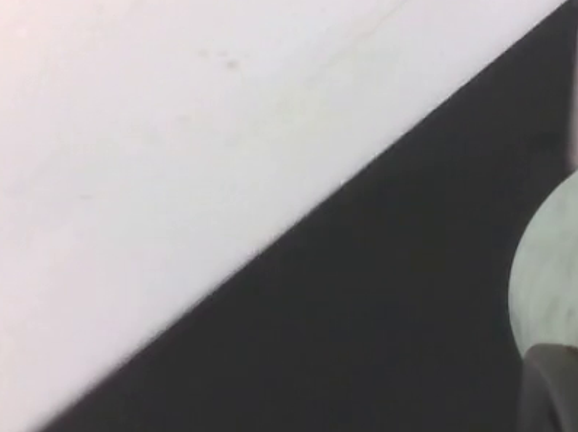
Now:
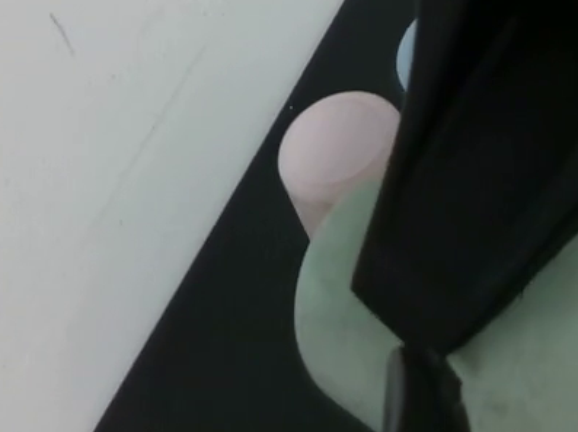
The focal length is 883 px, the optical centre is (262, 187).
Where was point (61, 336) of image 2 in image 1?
[282, 145]
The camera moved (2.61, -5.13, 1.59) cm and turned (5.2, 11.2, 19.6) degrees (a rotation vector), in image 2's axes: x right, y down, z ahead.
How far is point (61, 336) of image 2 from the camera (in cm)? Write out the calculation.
In image 1: (282, 145)
Lens distortion: small
Without the rotation = (282, 145) rotated by (-5.2, -11.2, -19.6) degrees = (109, 249)
Disparity in y = 249 - 336 = -87 px
Pixels from centre = 249 - 187 = 62 px
Depth = (focal length * move down - pixels from centre * move ahead) / disparity = (883 * (-5.13) - 62 * 1.59) / (-87) = (-4529.79 - 98.58) / (-87) = -4628.37 / (-87) = 53.2 cm
